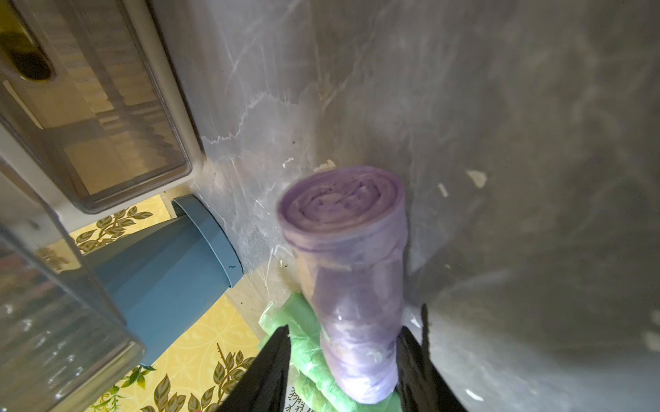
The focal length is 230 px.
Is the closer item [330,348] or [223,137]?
[330,348]

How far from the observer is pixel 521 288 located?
0.220 ft

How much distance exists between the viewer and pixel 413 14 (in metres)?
0.053

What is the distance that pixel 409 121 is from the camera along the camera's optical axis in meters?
0.066

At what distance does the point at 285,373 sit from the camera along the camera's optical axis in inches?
3.53

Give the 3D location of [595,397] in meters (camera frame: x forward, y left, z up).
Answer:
(0.067, -0.075, -0.052)

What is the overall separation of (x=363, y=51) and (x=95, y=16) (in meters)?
0.146

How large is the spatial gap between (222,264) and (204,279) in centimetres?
2.6

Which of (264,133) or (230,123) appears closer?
(264,133)

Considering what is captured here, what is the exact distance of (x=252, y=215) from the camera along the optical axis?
0.193m

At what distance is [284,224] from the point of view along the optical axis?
0.200 ft

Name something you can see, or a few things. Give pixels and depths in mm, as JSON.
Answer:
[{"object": "lilac roll", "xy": [350, 271], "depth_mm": 62}]

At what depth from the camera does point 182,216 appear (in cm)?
29.8

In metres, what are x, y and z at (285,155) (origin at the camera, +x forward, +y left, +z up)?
(0.115, 0.026, 0.024)

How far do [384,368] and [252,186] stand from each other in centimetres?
12.9

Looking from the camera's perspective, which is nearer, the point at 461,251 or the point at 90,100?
the point at 461,251

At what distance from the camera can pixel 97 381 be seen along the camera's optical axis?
0.257 feet

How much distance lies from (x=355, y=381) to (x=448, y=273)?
2.20 inches
